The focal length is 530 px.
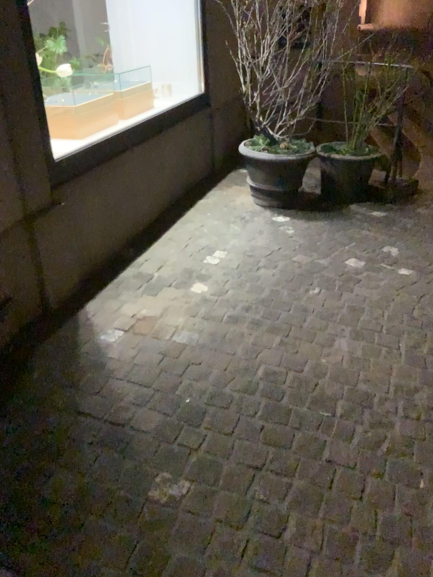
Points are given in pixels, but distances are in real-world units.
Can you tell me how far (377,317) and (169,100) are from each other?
232cm

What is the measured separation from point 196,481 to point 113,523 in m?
0.28

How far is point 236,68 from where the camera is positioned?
12.4ft

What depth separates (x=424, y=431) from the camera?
6.17 feet

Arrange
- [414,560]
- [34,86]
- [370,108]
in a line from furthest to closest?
[370,108], [34,86], [414,560]

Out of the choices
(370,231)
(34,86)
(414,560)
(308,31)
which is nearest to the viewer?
(414,560)

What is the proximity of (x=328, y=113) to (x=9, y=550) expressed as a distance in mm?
3634

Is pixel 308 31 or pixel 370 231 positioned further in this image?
pixel 370 231

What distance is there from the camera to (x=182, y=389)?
204 cm

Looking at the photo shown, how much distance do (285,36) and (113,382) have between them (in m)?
2.46

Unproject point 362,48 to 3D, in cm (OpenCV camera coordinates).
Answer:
(106, -174, 377)

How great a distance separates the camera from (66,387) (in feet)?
6.63

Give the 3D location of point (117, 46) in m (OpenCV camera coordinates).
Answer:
(-0.74, -1.82, 3.92)

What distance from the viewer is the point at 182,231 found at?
135 inches

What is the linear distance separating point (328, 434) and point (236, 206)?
2.31 meters

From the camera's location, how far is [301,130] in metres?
3.91

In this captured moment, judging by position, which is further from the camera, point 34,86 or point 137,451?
point 34,86

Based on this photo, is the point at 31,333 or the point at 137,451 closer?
the point at 137,451

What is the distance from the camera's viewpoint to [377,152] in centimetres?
398

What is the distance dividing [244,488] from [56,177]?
163 centimetres

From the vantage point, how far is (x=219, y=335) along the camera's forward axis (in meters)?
2.38

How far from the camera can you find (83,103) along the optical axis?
3.07 meters

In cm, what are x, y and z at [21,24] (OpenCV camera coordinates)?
(-79, -107, 210)
